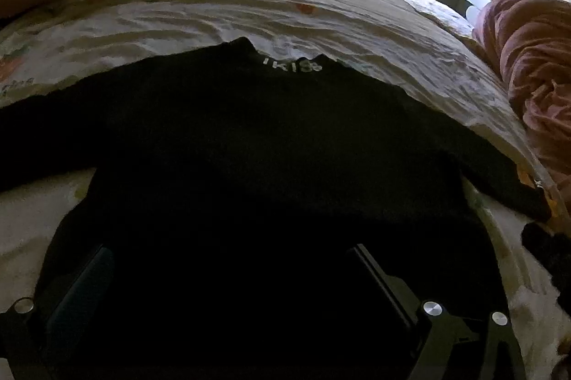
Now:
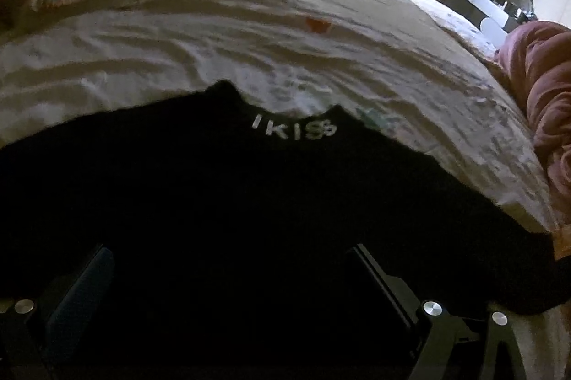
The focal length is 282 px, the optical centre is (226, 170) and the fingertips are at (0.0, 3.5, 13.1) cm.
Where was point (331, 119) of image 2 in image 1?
[317, 62]
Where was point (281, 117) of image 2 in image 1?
[282, 61]
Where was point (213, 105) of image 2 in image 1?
[234, 49]
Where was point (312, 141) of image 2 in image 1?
[304, 72]
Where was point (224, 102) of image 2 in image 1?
[242, 49]
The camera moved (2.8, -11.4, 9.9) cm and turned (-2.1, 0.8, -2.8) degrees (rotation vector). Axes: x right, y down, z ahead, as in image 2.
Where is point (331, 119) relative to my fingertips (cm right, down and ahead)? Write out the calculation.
Same point in image 1: (317, 62)
Lens distortion: too large to triangulate
Depth ≈ 28.0 cm
Right of the camera ≈ 11.1 cm
Down from the camera ≈ -5.5 cm
From the fingertips = (right, down, depth) − fingertips = (11.1, -5.5, 28.0) − (0.0, 3.5, 13.1) = (11.1, -9.0, 14.9) cm
Is that point where the fingertips would close? no
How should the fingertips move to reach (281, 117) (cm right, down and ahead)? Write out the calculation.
Same point in image 1: (282, 61)
Lens distortion: too large to triangulate
Depth ≈ 27.4 cm
Right of the camera ≈ 5.5 cm
Down from the camera ≈ -5.3 cm
From the fingertips = (right, down, depth) − fingertips = (5.5, -5.3, 27.4) − (0.0, 3.5, 13.1) = (5.5, -8.8, 14.3) cm
Is that point where the fingertips would close? no
